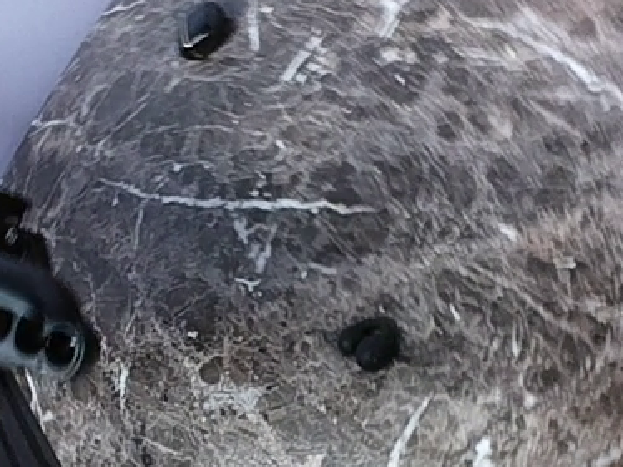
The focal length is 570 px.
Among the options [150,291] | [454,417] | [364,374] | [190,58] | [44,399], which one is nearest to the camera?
[454,417]

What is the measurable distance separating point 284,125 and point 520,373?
20.6 cm

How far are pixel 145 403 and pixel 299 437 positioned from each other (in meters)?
0.116

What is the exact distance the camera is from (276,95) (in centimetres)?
35.8

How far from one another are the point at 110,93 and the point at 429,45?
1.125 feet

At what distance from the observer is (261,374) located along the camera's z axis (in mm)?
274

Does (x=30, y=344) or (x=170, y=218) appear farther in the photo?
(x=170, y=218)

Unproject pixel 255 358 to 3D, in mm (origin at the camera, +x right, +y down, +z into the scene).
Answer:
(-28, 63, 281)

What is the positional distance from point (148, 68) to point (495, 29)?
327 mm

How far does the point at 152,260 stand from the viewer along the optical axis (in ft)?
1.202

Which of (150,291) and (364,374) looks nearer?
(364,374)

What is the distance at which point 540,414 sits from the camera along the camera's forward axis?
191mm

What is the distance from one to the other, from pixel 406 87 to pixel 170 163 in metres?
0.186

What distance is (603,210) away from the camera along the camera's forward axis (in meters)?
0.207

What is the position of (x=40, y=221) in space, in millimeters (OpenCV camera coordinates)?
(-259, -13, 504)

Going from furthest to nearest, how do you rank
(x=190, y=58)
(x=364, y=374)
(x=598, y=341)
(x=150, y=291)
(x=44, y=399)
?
1. (x=190, y=58)
2. (x=44, y=399)
3. (x=150, y=291)
4. (x=364, y=374)
5. (x=598, y=341)

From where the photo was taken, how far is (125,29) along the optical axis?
0.573 meters

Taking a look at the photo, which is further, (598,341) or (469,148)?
(469,148)

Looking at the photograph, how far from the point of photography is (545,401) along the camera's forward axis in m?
0.192

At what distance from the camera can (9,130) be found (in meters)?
0.665

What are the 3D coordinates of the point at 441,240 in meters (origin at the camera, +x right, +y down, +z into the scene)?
(0.057, 0.003, 0.247)

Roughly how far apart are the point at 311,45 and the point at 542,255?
21.6 cm

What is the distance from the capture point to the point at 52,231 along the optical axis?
47.5 cm
